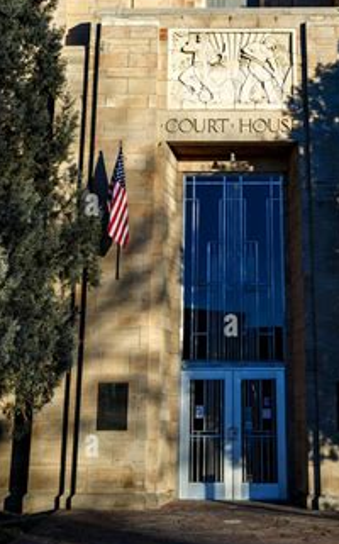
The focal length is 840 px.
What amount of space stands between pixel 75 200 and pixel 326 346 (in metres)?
5.87

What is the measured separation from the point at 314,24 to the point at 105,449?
33.6 ft

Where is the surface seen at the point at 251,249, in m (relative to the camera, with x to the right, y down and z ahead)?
(1.88, -0.51, 19.43)

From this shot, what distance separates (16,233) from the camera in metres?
14.4

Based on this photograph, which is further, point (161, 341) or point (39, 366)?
point (161, 341)

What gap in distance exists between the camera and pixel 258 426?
62.5 feet

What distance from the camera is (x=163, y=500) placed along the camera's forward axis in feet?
58.4

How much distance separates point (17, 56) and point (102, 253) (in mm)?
4806

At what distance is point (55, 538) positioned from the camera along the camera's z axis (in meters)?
14.0

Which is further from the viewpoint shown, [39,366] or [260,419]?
[260,419]

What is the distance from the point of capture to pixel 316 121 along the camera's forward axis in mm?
18326

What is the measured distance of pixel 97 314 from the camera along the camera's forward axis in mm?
17718

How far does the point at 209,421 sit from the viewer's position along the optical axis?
19.1m

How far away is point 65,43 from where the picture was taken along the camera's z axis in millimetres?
20223

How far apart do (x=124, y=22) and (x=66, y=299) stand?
6741mm

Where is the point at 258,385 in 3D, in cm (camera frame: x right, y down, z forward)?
(197, 245, 1911)

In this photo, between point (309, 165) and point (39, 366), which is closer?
point (39, 366)

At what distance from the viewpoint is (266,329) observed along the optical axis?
1924 cm

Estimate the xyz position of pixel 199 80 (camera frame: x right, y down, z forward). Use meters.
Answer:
(0.66, -4.35, 18.87)

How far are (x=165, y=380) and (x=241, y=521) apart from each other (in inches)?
138

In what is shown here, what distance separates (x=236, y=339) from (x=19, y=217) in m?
6.88
